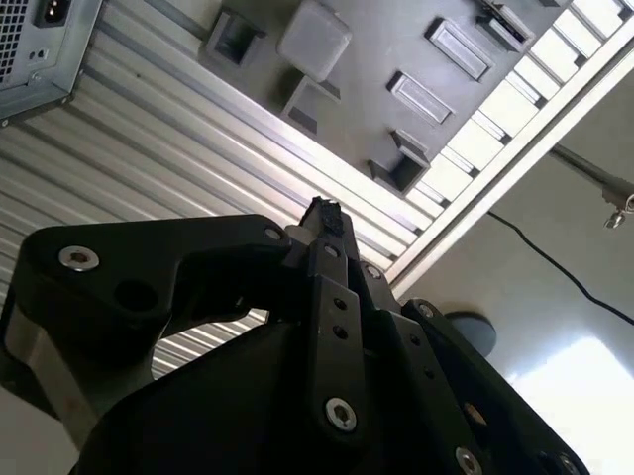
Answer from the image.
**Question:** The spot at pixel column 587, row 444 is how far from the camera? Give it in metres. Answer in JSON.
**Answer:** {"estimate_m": 2.014}

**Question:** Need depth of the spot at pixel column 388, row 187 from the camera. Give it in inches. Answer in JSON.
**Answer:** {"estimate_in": 13.1}

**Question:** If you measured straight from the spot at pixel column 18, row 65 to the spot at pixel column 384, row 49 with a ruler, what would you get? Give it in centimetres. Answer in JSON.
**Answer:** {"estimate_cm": 26.5}

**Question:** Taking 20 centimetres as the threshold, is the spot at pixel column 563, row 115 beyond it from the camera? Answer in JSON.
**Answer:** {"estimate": true}

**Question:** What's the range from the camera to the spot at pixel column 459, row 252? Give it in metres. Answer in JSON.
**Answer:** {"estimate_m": 1.385}

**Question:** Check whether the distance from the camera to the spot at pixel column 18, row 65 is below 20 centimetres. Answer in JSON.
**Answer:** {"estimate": false}

